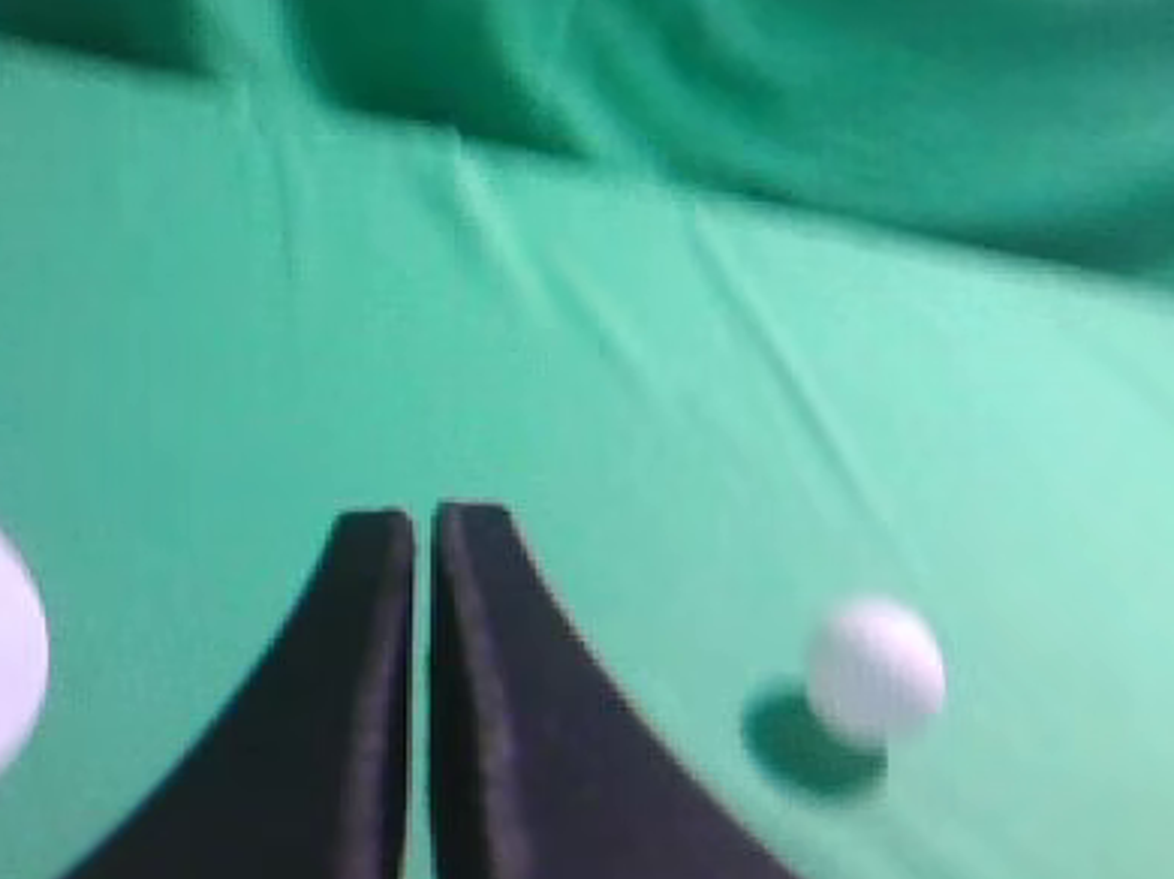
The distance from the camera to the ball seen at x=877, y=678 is 419 mm.
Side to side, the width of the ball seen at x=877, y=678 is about 39 mm.
